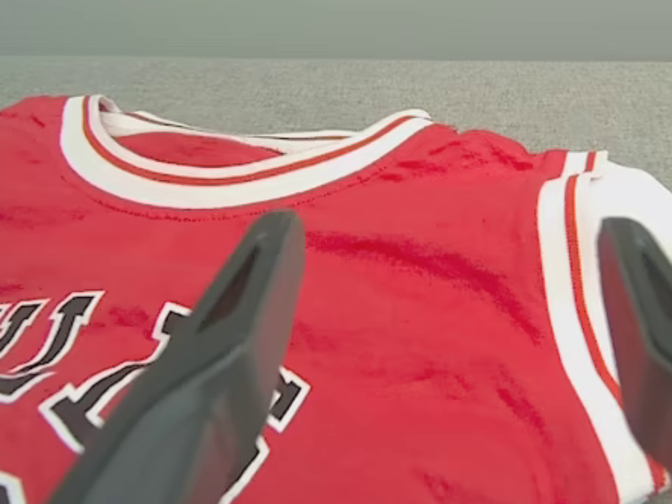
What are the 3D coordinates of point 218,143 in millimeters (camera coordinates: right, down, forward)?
(-47, -44, 307)

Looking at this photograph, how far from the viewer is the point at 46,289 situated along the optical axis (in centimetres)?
25.4

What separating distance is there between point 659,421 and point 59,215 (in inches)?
9.69

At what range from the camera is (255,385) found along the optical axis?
0.087m

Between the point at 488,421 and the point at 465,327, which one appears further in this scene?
the point at 465,327

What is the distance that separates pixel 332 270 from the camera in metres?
0.248

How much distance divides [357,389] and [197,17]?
1.554ft

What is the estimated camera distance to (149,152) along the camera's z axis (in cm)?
30.7

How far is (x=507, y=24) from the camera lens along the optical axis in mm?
555

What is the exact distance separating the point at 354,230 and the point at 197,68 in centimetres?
18.7

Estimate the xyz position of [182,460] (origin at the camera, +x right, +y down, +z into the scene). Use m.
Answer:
(-0.014, 0.019, 0.074)

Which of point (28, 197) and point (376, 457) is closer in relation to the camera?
point (376, 457)

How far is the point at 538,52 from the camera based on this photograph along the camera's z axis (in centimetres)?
56.5

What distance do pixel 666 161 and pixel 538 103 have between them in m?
0.071

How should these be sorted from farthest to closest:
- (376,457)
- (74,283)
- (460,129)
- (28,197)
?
1. (460,129)
2. (28,197)
3. (74,283)
4. (376,457)

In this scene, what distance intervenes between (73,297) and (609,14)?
0.450 metres

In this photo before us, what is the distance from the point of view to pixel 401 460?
7.71 inches

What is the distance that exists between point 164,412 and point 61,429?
12.2cm

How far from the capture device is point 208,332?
8.7 centimetres

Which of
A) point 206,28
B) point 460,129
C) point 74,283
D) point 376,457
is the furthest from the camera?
point 206,28

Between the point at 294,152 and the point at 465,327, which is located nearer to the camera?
the point at 465,327

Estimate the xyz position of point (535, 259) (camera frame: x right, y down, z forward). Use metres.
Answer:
(0.064, 0.003, 0.235)

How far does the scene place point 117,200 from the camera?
0.941ft
